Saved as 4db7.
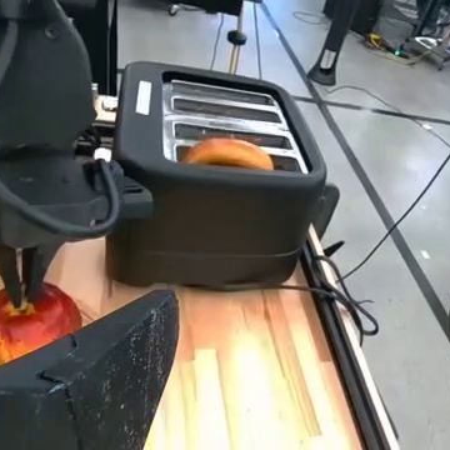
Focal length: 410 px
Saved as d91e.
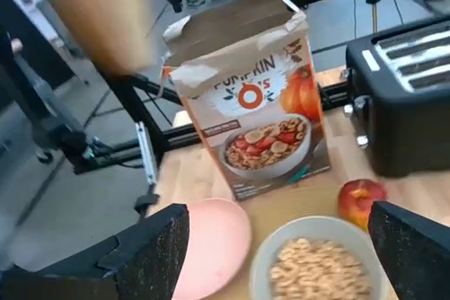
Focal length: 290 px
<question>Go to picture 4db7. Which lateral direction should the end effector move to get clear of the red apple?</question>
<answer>right</answer>
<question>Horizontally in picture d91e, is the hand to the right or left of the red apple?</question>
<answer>left</answer>
